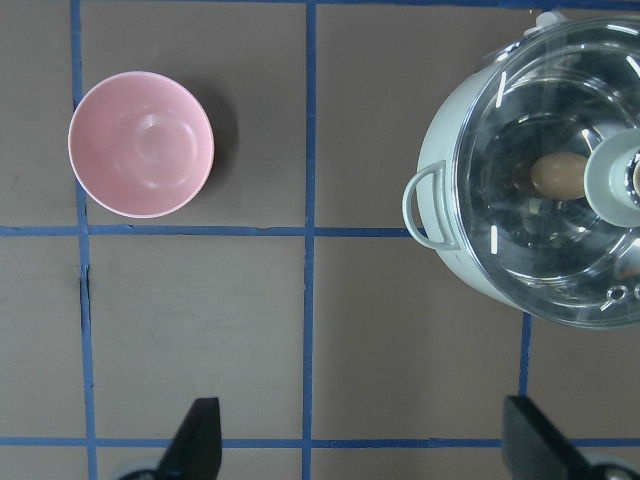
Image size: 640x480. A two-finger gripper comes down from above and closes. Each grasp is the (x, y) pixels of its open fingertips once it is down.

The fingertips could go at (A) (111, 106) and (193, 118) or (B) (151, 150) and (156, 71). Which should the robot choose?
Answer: B

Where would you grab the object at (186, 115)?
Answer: [[152, 152], [170, 72]]

